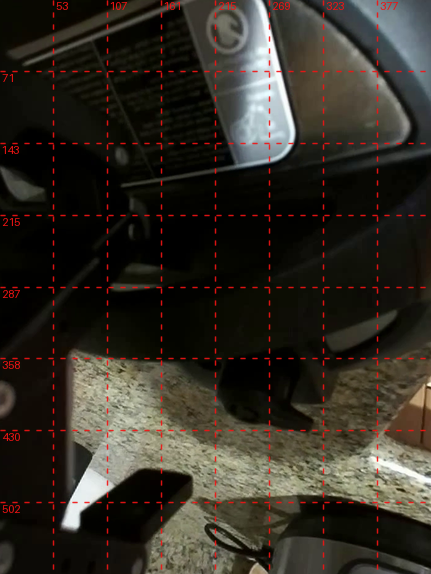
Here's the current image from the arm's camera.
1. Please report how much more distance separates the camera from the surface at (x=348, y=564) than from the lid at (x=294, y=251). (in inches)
Relative to the camera, the surface at (x=348, y=564) is deeper than the lid at (x=294, y=251) by 11.0 inches.
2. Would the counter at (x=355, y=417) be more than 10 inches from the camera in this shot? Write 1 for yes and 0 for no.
1
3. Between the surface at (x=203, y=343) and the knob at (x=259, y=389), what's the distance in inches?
In the real scene, the surface at (x=203, y=343) and the knob at (x=259, y=389) are separated by 2.5 inches, point to point.
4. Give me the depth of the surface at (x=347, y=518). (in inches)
The photo places the surface at (x=347, y=518) at a depth of 17.1 inches.
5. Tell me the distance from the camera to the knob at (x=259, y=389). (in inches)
The depth of the knob at (x=259, y=389) is 7.1 inches.
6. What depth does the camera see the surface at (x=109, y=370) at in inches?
The photo places the surface at (x=109, y=370) at a depth of 16.4 inches.
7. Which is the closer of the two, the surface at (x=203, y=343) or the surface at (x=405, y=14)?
From the camera's viewpoint, the closer of the surface at (x=203, y=343) and the surface at (x=405, y=14) is the surface at (x=405, y=14).
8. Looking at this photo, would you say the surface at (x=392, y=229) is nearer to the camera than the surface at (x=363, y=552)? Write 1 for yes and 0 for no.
1
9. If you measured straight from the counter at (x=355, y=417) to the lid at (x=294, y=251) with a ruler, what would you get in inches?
A straight line from the counter at (x=355, y=417) to the lid at (x=294, y=251) would be 9.7 inches long.
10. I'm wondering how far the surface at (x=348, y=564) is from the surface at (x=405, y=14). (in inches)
The estimated distance from the surface at (x=348, y=564) to the surface at (x=405, y=14) is 16.8 inches.
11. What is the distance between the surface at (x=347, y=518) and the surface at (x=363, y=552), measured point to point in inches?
The surface at (x=347, y=518) and the surface at (x=363, y=552) are 1.6 inches apart.
